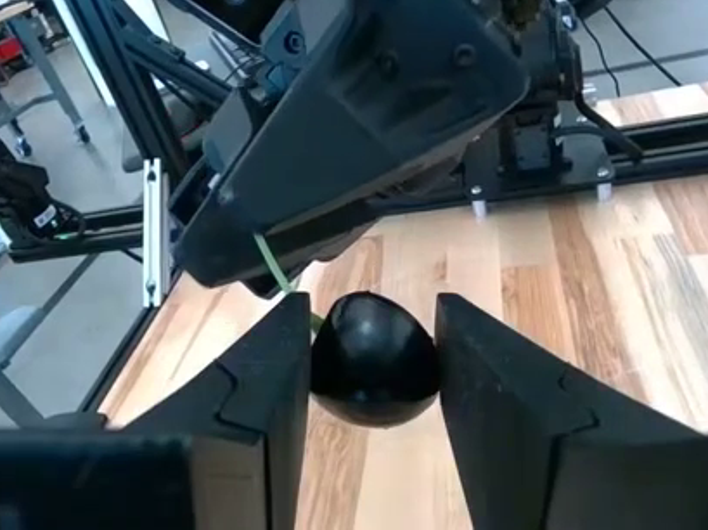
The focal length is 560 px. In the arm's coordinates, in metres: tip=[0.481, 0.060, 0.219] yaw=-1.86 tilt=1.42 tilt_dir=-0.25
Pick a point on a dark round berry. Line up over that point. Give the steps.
Dark round berry: pixel (373, 361)
Going straight down, the gripper lands at: (376, 314)
Error right in the image ≈ -0.001 m
Error up in the image ≈ -0.014 m
Image right, in the arm's axes = (cos(yaw), sin(yaw)) = (cos(-1.86), sin(-1.86)) = (-0.285, -0.958)
Image up, in the arm's axes = (-sin(yaw), cos(yaw)) = (0.958, -0.285)
Move = error right × image right + error up × image up = -0.001 × (-0.285, -0.958) + (-0.014) × (0.958, -0.285) = (-0.013, 0.005) m
New position = tip + move = (0.481, 0.060) + (-0.013, 0.005) = (0.468, 0.065) m
Distance to move = √((-0.013)² + 0.005²) = 0.014 m
Lined up before moving (within 0.02 m)? 0.014 < 0.02, so yes
